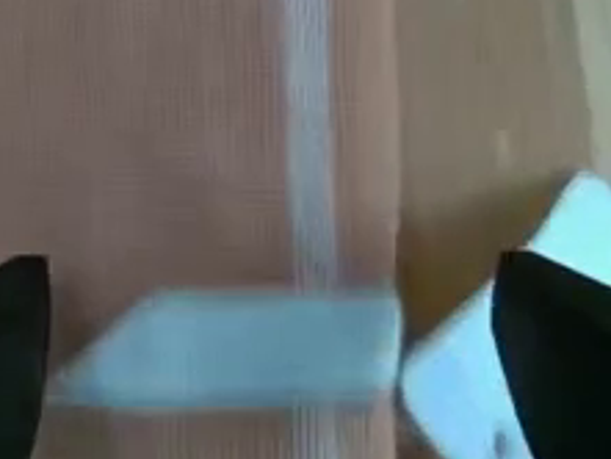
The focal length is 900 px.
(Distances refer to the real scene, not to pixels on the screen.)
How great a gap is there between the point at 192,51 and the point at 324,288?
0.041 meters

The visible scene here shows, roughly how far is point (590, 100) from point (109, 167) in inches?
2.91

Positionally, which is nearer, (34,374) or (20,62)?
(34,374)

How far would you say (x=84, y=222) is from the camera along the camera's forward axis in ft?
0.426

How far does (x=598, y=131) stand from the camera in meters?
0.142

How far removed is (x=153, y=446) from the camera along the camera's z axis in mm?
135

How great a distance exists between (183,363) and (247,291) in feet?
0.046

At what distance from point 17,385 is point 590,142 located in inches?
3.70

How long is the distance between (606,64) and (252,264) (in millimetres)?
62

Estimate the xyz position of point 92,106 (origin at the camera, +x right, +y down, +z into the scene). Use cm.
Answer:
(-3.1, -1.8, 12.8)

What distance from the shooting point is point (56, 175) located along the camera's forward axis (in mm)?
128

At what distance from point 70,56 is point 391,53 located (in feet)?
0.156

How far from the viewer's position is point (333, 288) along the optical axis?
0.138 m

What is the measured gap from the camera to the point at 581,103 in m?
0.141

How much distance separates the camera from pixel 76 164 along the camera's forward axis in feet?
0.422

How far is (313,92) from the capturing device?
0.133 metres

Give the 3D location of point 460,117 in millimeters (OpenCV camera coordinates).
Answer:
(23, -17, 138)

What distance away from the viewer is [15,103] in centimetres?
12.6

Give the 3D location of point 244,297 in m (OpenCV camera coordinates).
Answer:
(-0.009, 0.010, 0.135)

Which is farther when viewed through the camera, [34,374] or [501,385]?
[501,385]

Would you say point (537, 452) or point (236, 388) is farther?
point (236, 388)
